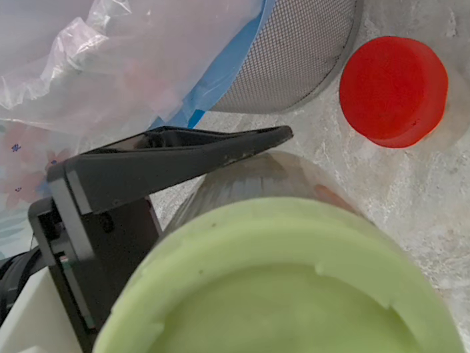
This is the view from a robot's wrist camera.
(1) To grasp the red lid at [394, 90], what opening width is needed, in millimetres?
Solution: 72
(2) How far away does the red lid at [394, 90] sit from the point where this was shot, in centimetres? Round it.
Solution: 30
